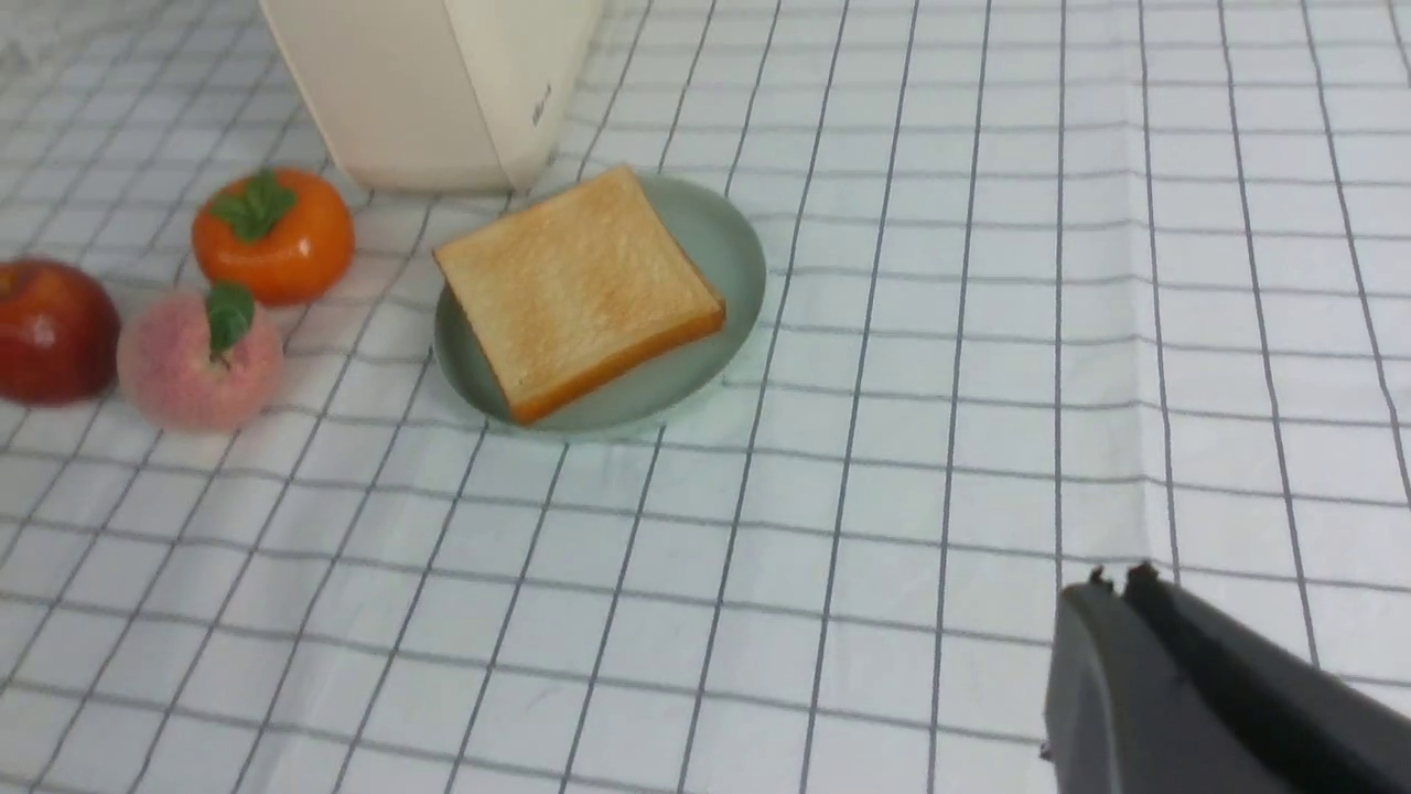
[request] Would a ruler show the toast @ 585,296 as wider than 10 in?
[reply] nope
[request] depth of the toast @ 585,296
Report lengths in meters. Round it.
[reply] About 0.52 m.
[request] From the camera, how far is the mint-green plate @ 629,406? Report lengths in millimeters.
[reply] Around 512 mm.
